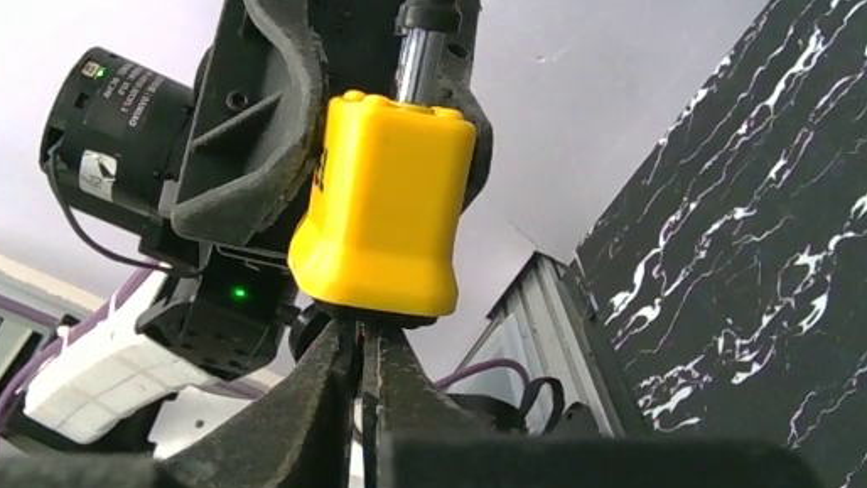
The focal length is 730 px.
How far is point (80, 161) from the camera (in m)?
0.278
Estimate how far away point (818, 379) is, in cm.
40.2
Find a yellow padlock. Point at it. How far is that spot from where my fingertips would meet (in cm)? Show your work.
Where the fingertips would meet: at (359, 335), depth ≈ 14.9 cm
Yellow padlock: at (373, 240), depth ≈ 12.2 cm
Ahead = object depth - fingertip depth = 12.2 - 14.9 = -2.7 cm
Right of the fingertips ≈ 0.4 cm
Down from the fingertips ≈ -1.9 cm
Straight-line distance = √(ahead² + right² + down²) = √((-2.7)² + 0.4² + (-1.9)²) = 3.3 cm
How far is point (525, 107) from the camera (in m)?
0.696
